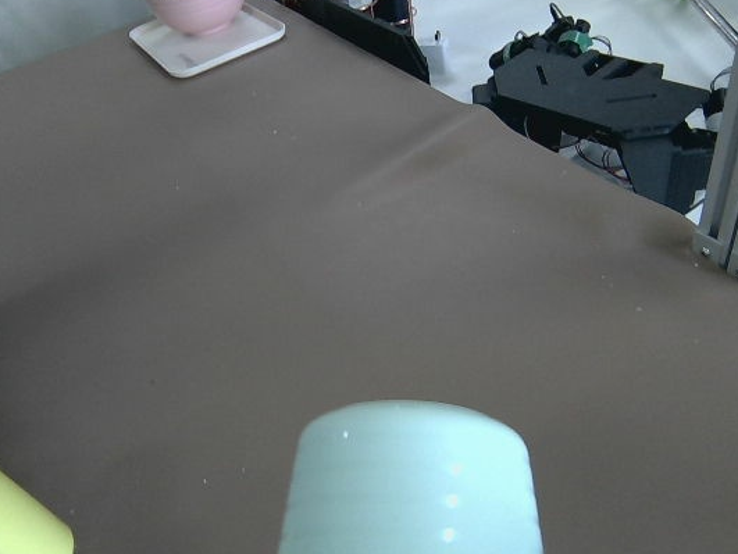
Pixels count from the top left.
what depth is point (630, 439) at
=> About 45.1 centimetres
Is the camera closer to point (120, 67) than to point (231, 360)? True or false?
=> False
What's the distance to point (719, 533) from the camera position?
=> About 39.6 centimetres
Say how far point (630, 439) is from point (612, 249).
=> About 20.0 centimetres
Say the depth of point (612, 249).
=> About 59.1 centimetres
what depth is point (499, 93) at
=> About 79.3 centimetres
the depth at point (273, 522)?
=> About 44.9 centimetres
